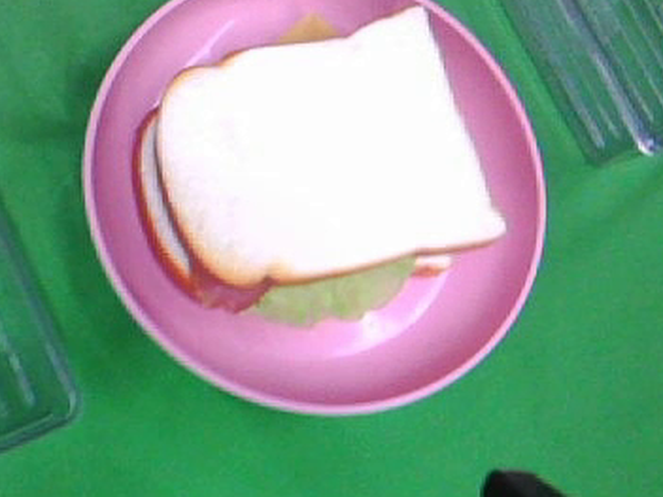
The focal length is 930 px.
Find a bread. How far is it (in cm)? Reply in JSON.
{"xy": [314, 159], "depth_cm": 38.2}
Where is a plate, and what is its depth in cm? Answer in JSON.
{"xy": [382, 361], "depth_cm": 42.1}
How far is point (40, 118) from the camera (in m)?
0.420
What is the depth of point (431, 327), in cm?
43.0
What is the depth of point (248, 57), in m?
0.386
